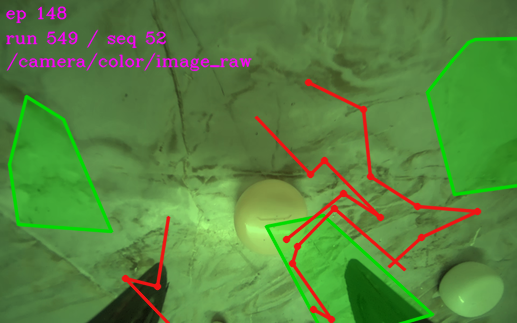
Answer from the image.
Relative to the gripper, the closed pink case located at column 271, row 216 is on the right.
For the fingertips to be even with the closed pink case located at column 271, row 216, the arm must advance 2.7 cm.
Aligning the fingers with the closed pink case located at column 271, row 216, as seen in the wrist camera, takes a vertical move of 1.3 cm up.
